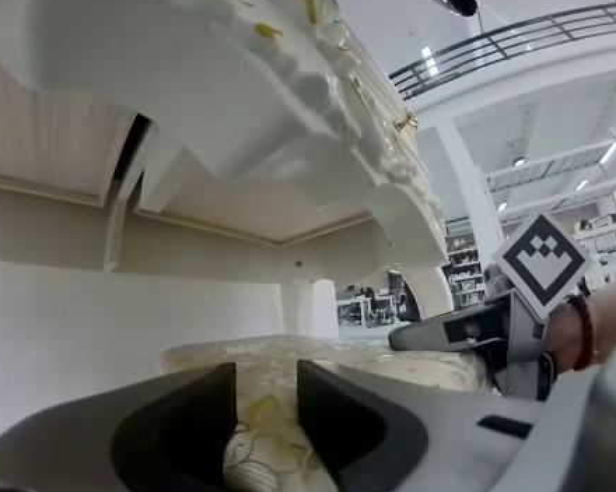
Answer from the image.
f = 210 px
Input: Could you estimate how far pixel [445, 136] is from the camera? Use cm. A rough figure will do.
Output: 228 centimetres
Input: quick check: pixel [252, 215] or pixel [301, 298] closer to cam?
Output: pixel [252, 215]
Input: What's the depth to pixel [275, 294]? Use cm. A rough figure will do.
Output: 59 centimetres
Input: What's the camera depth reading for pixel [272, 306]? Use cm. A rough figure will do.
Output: 58 centimetres
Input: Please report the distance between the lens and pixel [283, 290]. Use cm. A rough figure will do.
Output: 56 centimetres
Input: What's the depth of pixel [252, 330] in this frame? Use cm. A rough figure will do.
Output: 51 centimetres
